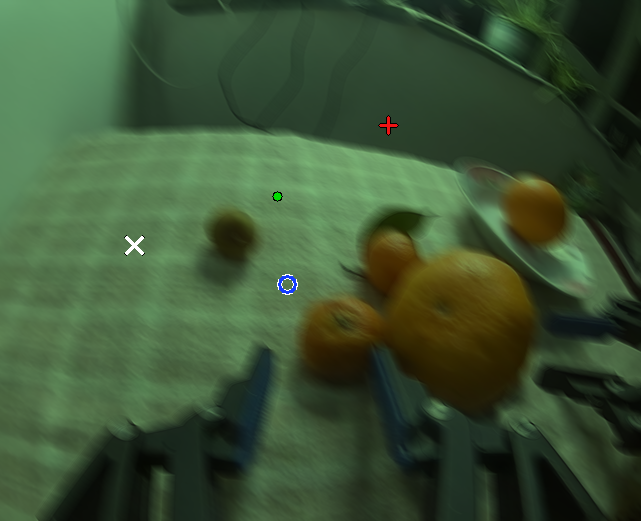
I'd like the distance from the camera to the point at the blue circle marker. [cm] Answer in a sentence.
The point at the blue circle marker appears at a camera distance of 16.5 cm.
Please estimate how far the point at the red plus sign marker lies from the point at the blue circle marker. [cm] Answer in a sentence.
The vector from the point at the red plus sign marker to the point at the blue circle marker has a length of 52.9 cm.
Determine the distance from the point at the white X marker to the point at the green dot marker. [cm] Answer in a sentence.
A straight line from the point at the white X marker to the point at the green dot marker would be 10.6 cm long.
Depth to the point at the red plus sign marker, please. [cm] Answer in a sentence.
Along the camera's viewing axis, the point at the red plus sign marker is 57.1 cm out.
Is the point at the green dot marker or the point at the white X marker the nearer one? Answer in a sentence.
Out of the point at the green dot marker and the point at the white X marker, closest to the camera is the point at the white X marker.
